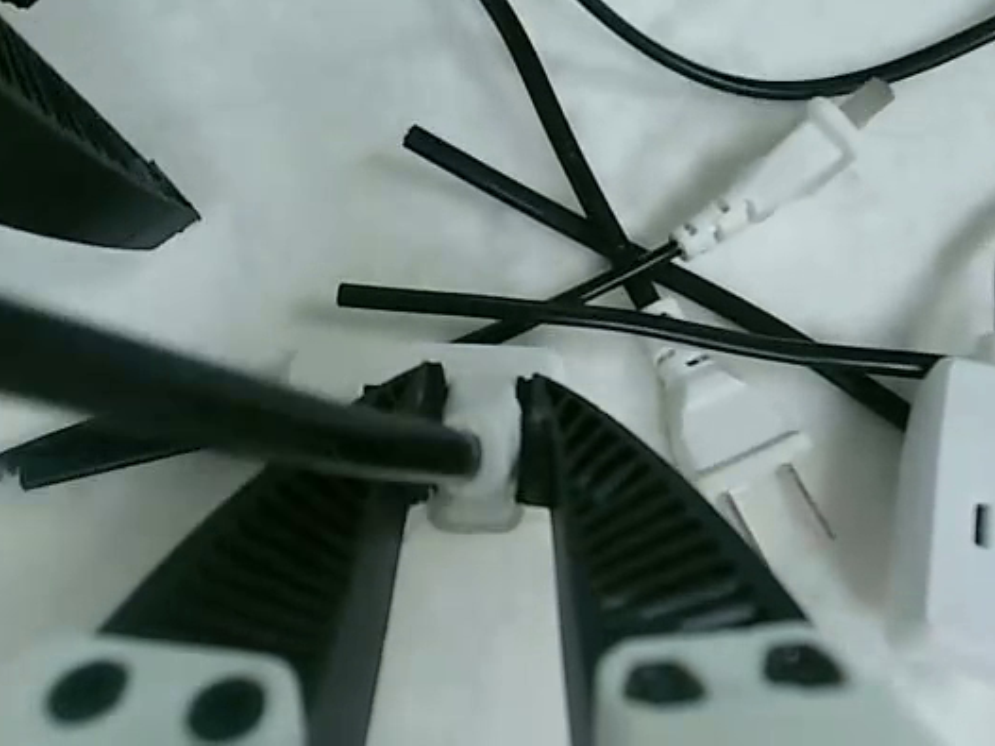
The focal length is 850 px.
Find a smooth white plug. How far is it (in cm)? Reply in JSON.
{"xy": [818, 150], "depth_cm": 17.7}
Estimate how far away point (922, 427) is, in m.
0.155
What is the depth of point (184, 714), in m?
0.071
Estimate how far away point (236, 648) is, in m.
0.081
